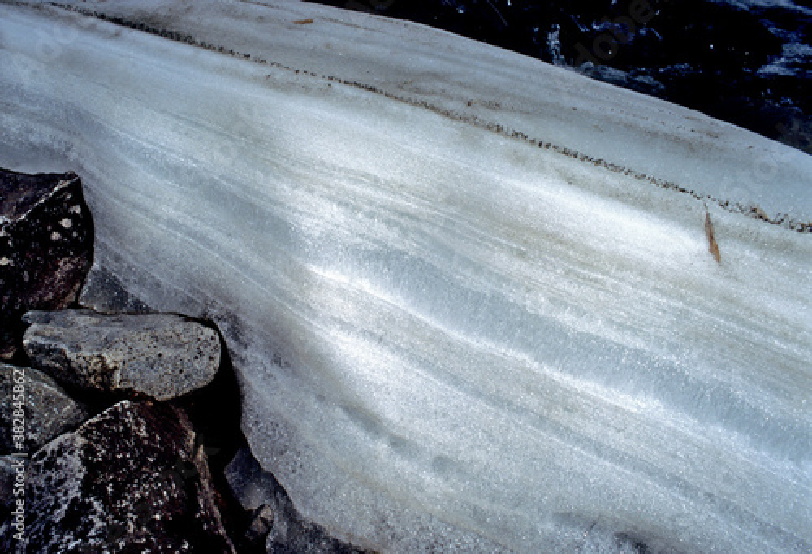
Input: Is the gap between the camera and the rock at pixel [124, 351] smaller than 2 meters?
Output: yes
Input: I'd like the distance from the camera to the point at [439, 291]. (in m) Leave out the unit.
Output: 1.019
Input: Depth of the point at [426, 467] from the viewer in m? Leave out the unit.
Output: 0.979
Input: Estimate the camera's range to the point at [39, 324]. (in m) Leave out the unit.
Output: 1.042
Input: How far away does the point at [179, 265] sit from the point where this was shot in m? Leave out the unit.
Output: 1.117
